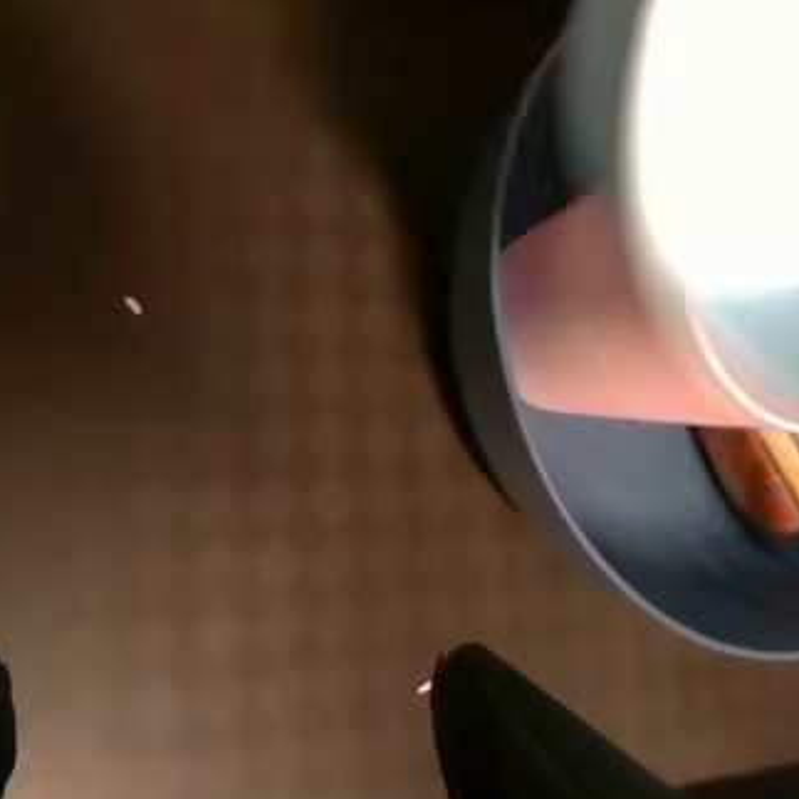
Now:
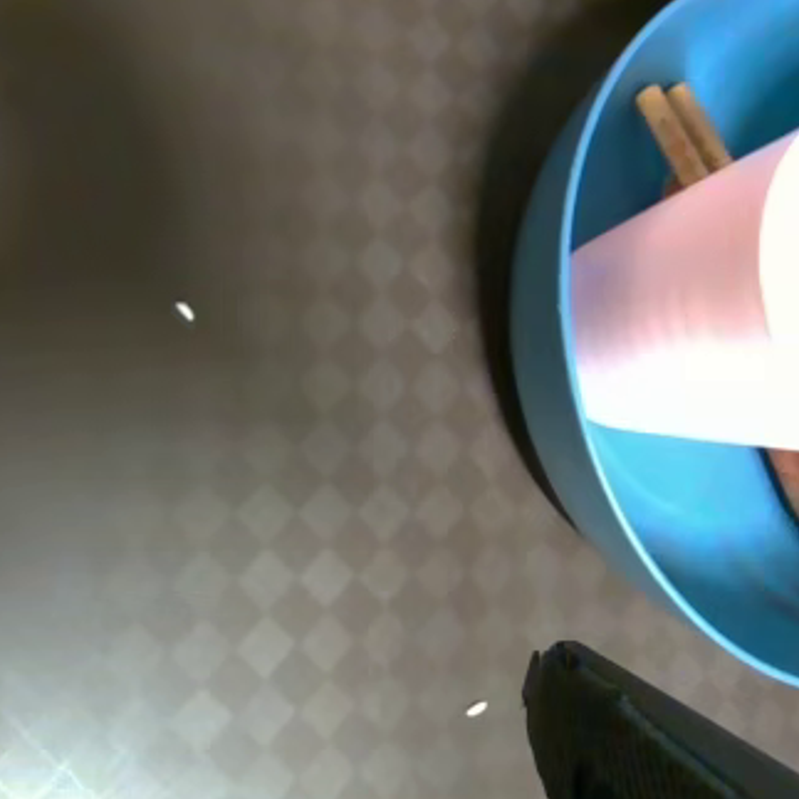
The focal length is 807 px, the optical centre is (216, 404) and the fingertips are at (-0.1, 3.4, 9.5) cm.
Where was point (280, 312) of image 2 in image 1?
[226, 307]
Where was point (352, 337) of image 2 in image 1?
[298, 330]
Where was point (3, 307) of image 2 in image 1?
out of view
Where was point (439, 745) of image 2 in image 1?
[390, 725]
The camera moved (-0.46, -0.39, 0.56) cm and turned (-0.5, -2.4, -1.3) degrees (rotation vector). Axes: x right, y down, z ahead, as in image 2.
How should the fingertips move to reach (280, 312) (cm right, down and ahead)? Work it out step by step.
In image 1: (226, 307)
Lens distortion: small
Corrected for the turn = (226, 307) rotated by (0.5, 2.4, 1.3) degrees = (262, 300)
Shift in x = 262 − 280 = -18 px
Pixels from centre = 262 − 216 = 46 px
Depth = (focal length × move right − pixels from centre × move ahead) ÷ shift = (807 × (-0.46) − 46 × 0.56) ÷ (-18) = (-371.22 − 25.76) ÷ (-18) = -396.98 ÷ (-18) = 22.1 cm
Right of the camera = (x − centre x) × depth ÷ focal length = (280 − 216) × 22.1 ÷ 807 = 1.8 cm
Down from the camera = (y − centre y) × depth ÷ focal length = (312 − 404) × 22.1 ÷ 807 = -2.5 cm
From the fingertips = (right, down, depth) − fingertips = (1.8, -2.5, 22.1) − (-0.1, 3.4, 9.5) = (1.9, -5.9, 12.6) cm
Would the fingertips close on that exact spot? no
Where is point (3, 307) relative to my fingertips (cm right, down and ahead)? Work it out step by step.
In image 1: out of view, so can't triangulate
Depth ≈ 19.9 cm
Right of the camera = (x − centre x) × depth ÷ focal length = (3 − 216) × 19.9 ÷ 807 = -5.3 cm
Down from the camera = (y − centre y) × depth ÷ focal length = (307 − 404) × 19.9 ÷ 807 = -2.4 cm
From the fingertips = (right, down, depth) − fingertips = (-5.3, -2.4, 19.9) − (-0.1, 3.4, 9.5) = (-5.2, -5.8, 10.4) cm
Would the fingertips close on that exact spot? no
